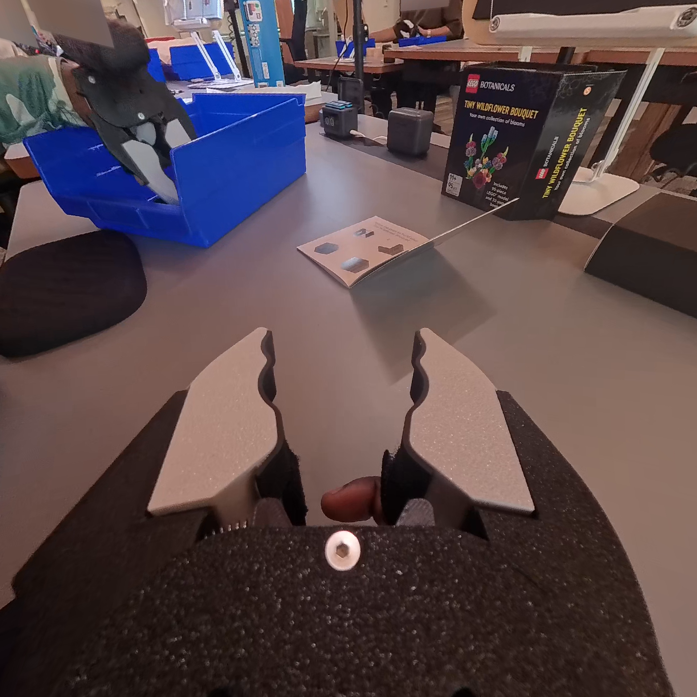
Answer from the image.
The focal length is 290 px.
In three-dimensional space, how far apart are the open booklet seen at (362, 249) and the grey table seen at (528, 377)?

20.9 centimetres

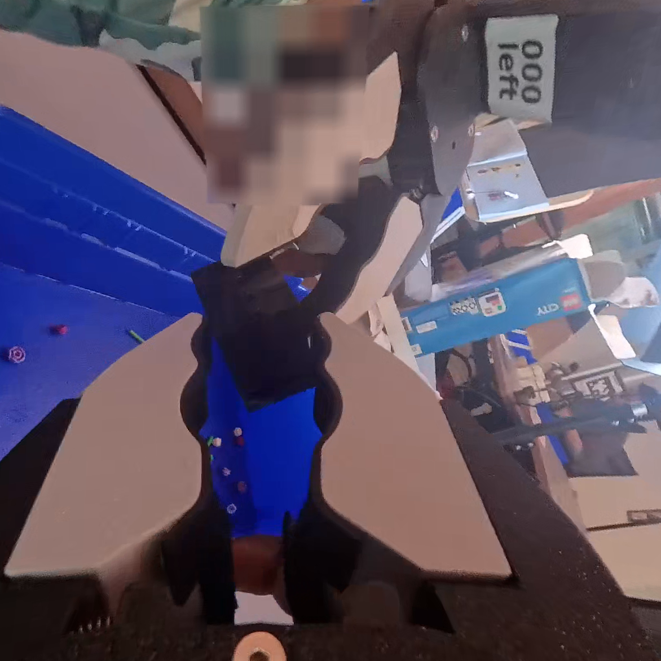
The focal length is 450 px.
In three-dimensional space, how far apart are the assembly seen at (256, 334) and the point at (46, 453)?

6.3 centimetres

